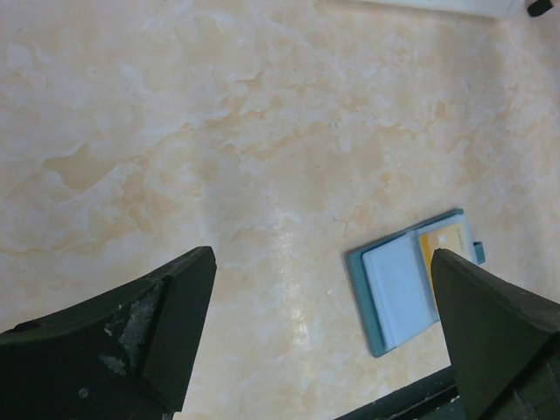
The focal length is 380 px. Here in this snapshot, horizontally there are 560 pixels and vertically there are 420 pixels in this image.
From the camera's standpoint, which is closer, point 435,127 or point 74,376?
point 74,376

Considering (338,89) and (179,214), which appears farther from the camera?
(338,89)

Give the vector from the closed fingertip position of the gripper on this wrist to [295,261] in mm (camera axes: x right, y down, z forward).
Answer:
(-2, 25, 181)

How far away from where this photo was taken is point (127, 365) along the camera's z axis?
8.9 centimetres

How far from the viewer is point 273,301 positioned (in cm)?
32.0

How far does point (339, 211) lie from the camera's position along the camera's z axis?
349 millimetres

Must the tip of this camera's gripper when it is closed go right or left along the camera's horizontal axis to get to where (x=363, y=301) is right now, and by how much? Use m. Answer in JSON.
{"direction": "right", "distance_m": 0.061}

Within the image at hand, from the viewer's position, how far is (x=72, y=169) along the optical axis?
0.898ft

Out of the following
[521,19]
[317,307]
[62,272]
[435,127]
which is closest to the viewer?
[62,272]

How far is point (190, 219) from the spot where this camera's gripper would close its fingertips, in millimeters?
174

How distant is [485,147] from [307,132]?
23.5 cm

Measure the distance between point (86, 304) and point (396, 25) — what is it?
0.402 m

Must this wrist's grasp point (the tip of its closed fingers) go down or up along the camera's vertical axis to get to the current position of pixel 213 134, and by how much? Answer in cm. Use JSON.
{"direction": "up", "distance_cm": 8.0}

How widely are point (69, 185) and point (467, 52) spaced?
431 millimetres

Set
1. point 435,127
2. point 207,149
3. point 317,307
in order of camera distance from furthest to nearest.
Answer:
point 435,127, point 317,307, point 207,149

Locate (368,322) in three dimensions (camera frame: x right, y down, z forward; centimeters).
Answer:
(8.3, 10.4, 34.4)

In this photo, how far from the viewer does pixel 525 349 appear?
74 mm

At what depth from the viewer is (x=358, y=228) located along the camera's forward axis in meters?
0.355

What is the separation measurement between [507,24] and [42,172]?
533 millimetres

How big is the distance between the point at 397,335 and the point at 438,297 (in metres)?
0.238

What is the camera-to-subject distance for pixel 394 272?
0.353m

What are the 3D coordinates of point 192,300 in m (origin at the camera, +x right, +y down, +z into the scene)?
(-0.029, 0.030, 0.131)

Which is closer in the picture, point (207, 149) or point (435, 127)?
point (207, 149)

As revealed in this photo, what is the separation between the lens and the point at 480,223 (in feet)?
1.368

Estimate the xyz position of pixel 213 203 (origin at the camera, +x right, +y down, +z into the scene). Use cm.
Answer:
(-5.2, -0.5, 30.7)

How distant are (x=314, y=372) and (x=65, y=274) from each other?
0.688 ft

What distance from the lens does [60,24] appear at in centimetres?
27.6
